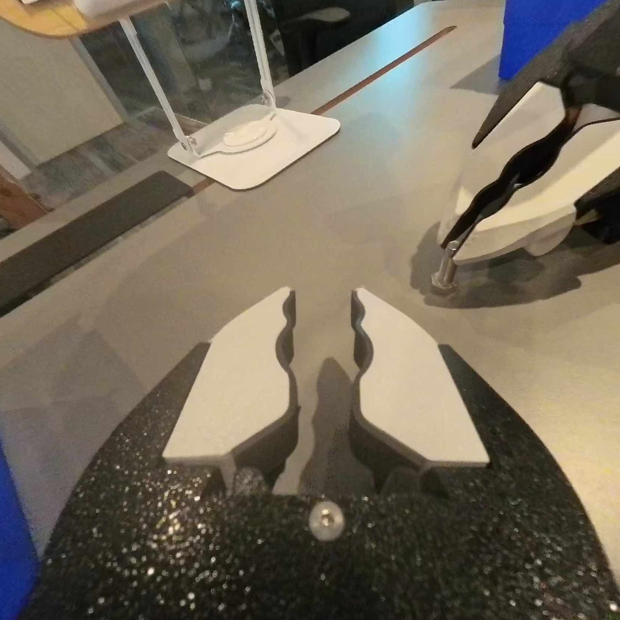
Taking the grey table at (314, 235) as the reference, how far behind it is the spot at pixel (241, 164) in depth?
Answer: 0.108 meters
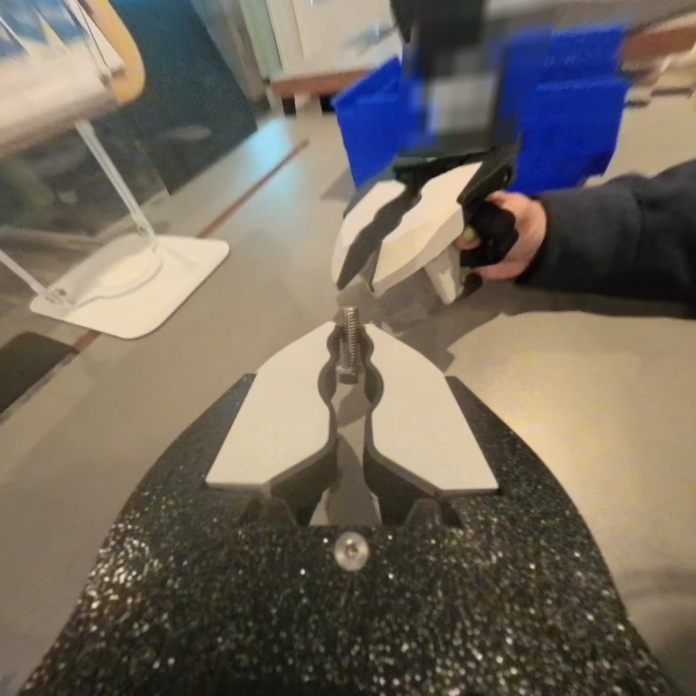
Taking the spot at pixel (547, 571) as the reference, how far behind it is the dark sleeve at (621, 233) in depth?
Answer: 0.160 meters
